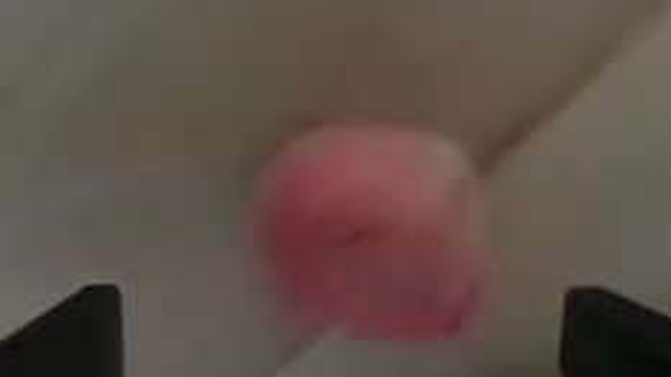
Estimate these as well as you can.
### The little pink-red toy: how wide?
0.030 m.

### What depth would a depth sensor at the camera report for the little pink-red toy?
0.120 m.

